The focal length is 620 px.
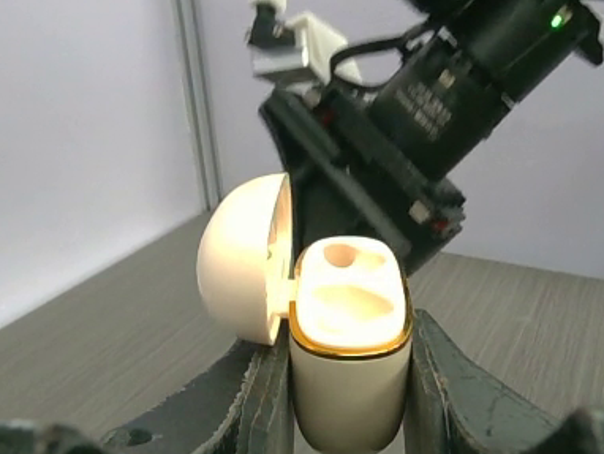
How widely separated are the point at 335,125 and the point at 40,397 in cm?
45.8

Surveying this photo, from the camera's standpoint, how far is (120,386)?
2.022 ft

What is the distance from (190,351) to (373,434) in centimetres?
57.2

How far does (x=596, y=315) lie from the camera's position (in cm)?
65.9

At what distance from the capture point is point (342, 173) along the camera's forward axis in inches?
11.52

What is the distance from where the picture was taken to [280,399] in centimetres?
10.4

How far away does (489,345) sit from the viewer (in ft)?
2.055

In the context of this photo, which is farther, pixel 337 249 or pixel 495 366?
pixel 495 366

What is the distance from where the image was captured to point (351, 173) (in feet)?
0.987

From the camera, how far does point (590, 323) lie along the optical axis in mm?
647

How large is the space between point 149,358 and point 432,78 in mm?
473

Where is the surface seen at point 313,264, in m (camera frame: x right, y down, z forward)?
(0.002, 0.007, 0.120)

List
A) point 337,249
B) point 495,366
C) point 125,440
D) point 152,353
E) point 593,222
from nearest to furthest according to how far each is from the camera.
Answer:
1. point 125,440
2. point 337,249
3. point 495,366
4. point 152,353
5. point 593,222

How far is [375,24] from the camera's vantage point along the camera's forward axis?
0.813 metres

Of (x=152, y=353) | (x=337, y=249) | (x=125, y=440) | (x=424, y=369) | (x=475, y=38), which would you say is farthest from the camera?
(x=152, y=353)

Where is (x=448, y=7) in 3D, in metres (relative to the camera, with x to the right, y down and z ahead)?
(0.065, -0.098, 0.273)

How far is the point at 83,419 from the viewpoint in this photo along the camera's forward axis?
577 millimetres

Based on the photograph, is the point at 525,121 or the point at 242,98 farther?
the point at 242,98

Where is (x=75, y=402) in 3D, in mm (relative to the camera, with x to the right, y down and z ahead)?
(-212, 165, 600)

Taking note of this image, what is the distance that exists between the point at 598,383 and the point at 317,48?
42.3cm

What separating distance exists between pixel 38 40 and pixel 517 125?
58.9cm

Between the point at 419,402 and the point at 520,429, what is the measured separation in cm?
2.7
